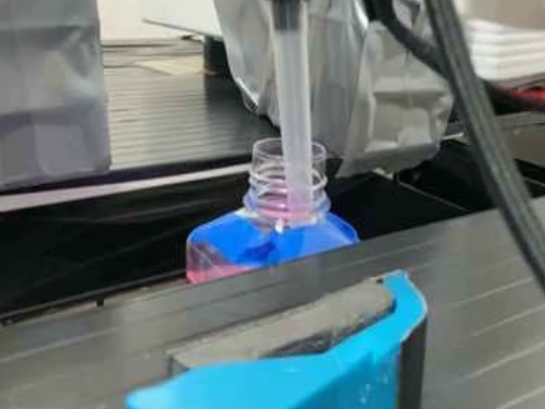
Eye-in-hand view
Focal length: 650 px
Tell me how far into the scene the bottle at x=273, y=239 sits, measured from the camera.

~11.0 inches.

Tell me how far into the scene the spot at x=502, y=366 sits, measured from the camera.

~7.7 inches.

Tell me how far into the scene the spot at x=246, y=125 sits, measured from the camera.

~18.1 inches.

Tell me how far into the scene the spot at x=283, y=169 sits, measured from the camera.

~11.3 inches.

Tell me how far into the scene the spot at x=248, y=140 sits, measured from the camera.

~16.6 inches.

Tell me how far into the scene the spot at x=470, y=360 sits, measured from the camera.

~7.8 inches.

